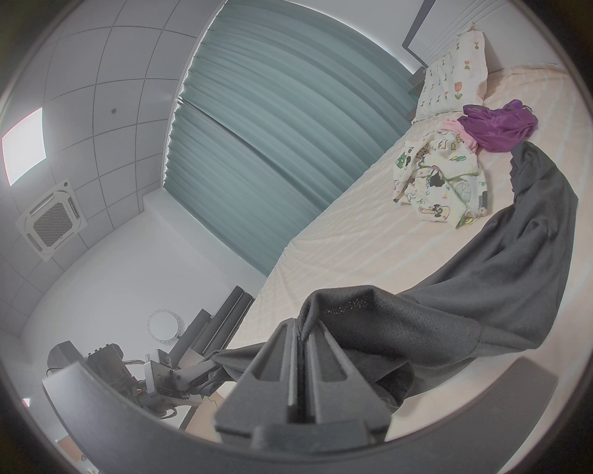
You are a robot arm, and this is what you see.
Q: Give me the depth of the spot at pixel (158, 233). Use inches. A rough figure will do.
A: approx. 91 inches
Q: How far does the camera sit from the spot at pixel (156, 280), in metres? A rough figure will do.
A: approx. 1.99 metres
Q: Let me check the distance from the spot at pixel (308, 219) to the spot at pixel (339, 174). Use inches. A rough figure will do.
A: approx. 26 inches
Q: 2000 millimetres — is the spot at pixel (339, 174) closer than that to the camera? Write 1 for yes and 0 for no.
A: 1
